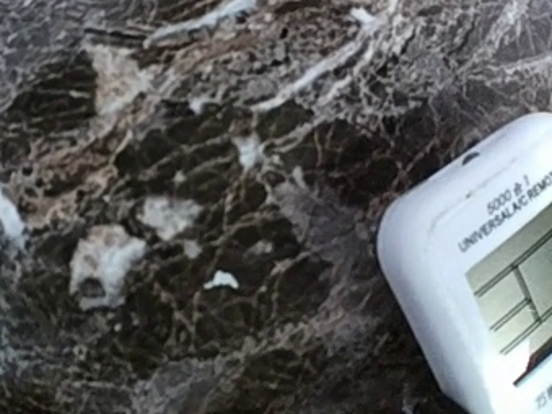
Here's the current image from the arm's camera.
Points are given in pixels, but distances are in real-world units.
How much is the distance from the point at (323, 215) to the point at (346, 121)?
Best guess: 2.0 centimetres.
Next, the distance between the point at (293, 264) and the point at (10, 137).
Close to 6.1 centimetres.
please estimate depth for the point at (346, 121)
Depth: 11.4 centimetres.
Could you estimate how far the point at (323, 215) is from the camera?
Its depth is about 11.1 centimetres.
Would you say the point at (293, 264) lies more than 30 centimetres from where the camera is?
no
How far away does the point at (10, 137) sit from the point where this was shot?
9.9 centimetres, roughly.
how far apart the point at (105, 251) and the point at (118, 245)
0.3 centimetres
